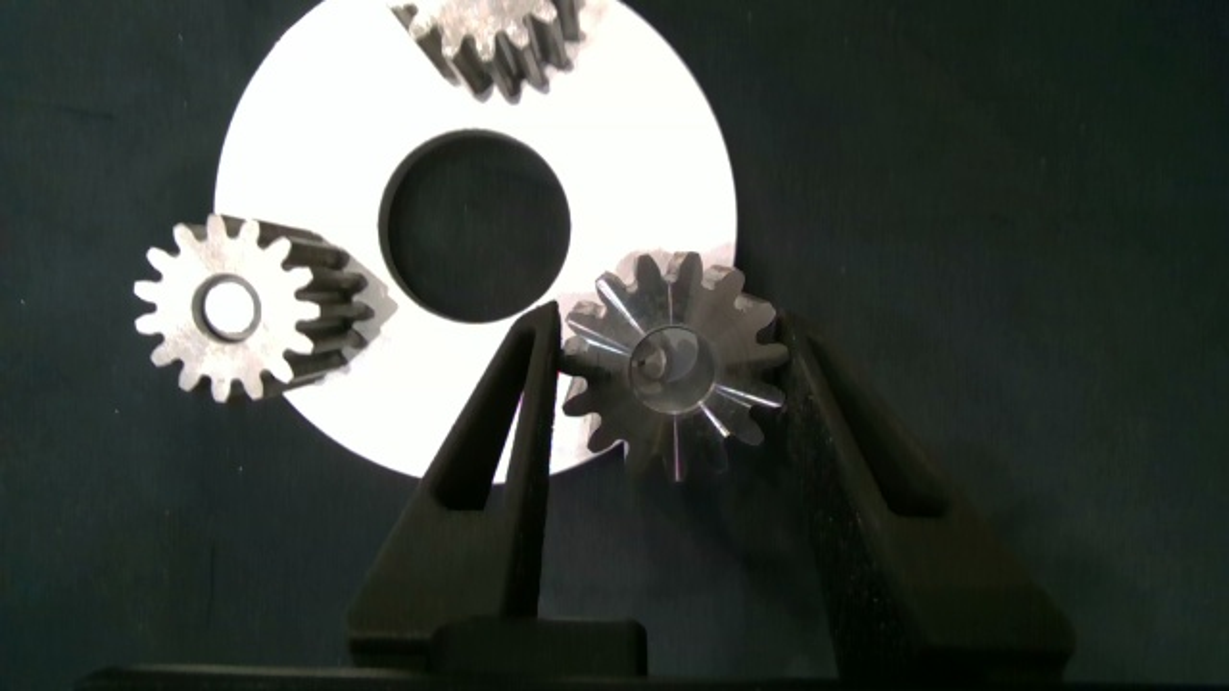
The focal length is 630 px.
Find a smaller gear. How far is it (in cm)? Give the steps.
Position in the image: (254, 315)
Endpoints: (248, 221), (257, 398)
Size in pixels = sqrt((257 - 248)^2 + (398 - 221)^2) = 177 px
Real size ≈ 4.0 cm
Distance from the camera = focal length * real size / size in pixels = 630 * 4.0 / 177 = 14.2 cm
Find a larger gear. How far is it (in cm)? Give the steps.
Position in the image: (667, 356)
Endpoints: (675, 254), (675, 480)
Size in pixels = 480 - 254 = 226 px
Real size ≈ 4.2 cm
Distance from the camera = focal length * real size / size in pixels = 630 * 4.2 / 226 = 11.7 cm
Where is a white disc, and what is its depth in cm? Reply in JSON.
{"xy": [348, 102], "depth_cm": 16.4}
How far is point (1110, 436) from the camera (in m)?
0.180
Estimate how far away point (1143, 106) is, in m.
0.173
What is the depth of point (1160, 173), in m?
0.174
